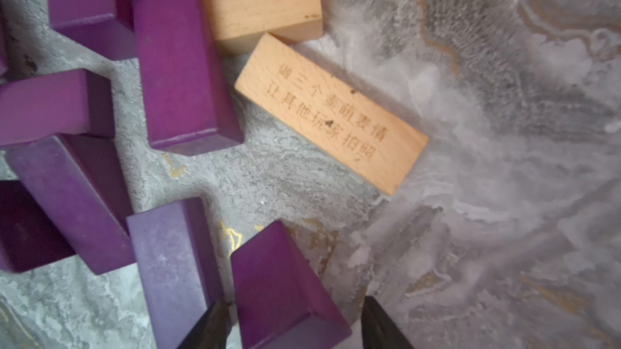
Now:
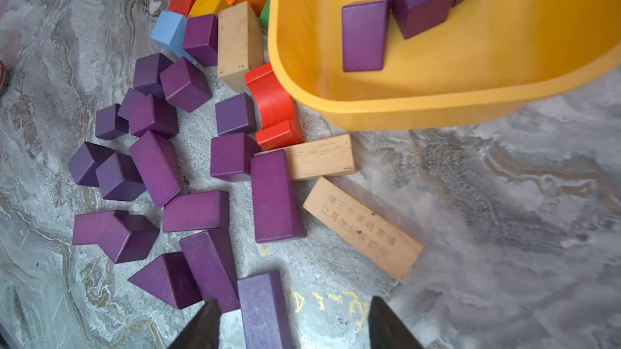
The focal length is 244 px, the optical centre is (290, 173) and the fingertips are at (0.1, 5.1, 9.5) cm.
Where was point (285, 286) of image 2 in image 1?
[212, 220]
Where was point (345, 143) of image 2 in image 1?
out of view
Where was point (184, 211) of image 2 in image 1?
[22, 109]
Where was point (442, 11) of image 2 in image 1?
out of view
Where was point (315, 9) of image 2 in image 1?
out of view
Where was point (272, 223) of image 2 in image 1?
[177, 111]
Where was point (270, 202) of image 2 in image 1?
[172, 74]
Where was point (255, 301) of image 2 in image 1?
[159, 246]
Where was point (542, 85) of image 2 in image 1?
out of view
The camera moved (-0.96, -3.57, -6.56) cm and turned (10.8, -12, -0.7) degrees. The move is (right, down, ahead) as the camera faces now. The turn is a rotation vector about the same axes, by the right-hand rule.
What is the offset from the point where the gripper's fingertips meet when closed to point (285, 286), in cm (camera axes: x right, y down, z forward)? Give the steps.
Match in image 1: (212, 220)
Lens distortion: small
With the camera's turn undone = (212, 220) rotated by (-10.8, 12, 0.7) degrees = (262, 266)
Parallax in x = 262 − 285 = -23 px
Pixels from centre = 262 − 290 = -28 px
Depth = (focal length × move right − pixels from centre × move ahead) / parallax = (244 × (-0.96) − (-28) × (-6.56)) / (-23) = (-234.24 − 183.68) / (-23) = -417.92 / (-23) = 18.2 cm
Right of the camera ≈ -0.3 cm
Down from the camera ≈ 7.8 cm
From the fingertips = (right, down, depth) − fingertips = (-0.3, 7.8, 18.2) − (0.1, 5.1, 9.5) = (-0.4, 2.7, 8.7) cm
Is that point where the fingertips would close? no
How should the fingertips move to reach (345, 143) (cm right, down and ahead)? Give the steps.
Match in image 1: out of view, so can't triangulate
Estimated depth ≈ 17.0 cm
Right of the camera = (x − centre x) × depth / focal length = (345 − 290) × 17.0 / 244 = 3.8 cm
Down from the camera = (y − centre y) × depth / focal length = (143 − 173) × 17.0 / 244 = -2.1 cm
From the fingertips = (right, down, depth) − fingertips = (3.8, -2.1, 17.0) − (0.1, 5.1, 9.5) = (3.7, -7.2, 7.5) cm
Is that point where the fingertips would close? no
